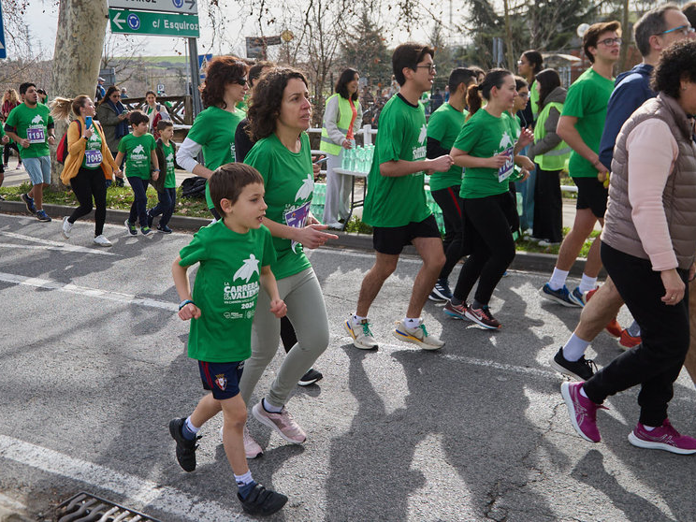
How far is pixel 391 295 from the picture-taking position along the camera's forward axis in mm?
6792

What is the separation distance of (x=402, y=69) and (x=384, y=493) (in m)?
2.86

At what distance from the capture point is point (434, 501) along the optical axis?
3.28 m

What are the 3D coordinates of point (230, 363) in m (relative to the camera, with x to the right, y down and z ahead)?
(-0.50, 0.44, 3.16)

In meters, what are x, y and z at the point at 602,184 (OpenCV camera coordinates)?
(1.89, -0.56, 5.59)

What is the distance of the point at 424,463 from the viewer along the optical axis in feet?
11.9

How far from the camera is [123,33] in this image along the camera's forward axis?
11935 millimetres

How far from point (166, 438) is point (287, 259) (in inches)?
46.1

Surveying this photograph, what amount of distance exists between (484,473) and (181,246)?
6412 millimetres

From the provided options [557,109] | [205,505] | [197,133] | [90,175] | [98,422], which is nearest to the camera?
[205,505]

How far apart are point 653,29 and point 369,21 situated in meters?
13.4

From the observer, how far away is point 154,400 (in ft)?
14.6

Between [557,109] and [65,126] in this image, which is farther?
[65,126]

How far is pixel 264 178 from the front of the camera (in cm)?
373

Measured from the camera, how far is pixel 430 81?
494cm

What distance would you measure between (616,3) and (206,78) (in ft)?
60.1

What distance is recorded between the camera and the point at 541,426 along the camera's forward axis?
403cm

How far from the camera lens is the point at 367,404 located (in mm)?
4376

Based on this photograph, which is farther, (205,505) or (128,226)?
(128,226)

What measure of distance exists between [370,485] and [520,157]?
11.3ft

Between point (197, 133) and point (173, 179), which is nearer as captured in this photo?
point (197, 133)

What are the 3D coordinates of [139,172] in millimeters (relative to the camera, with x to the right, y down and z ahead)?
(-2743, -1165, 9765)

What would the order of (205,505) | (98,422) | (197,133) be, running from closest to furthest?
(205,505) < (98,422) < (197,133)
